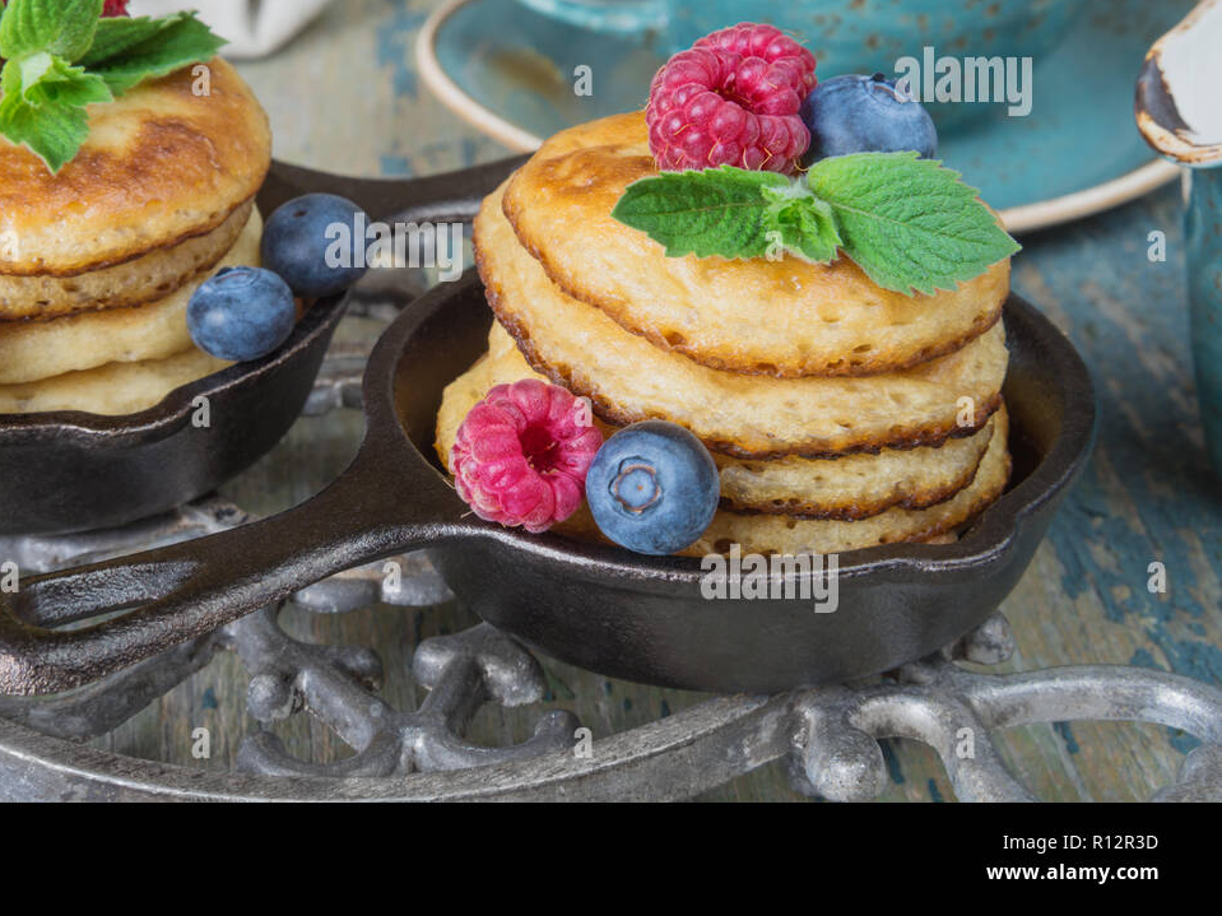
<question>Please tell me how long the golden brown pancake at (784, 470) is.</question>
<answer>73 millimetres</answer>
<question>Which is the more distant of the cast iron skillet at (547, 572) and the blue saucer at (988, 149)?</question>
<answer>The blue saucer</answer>
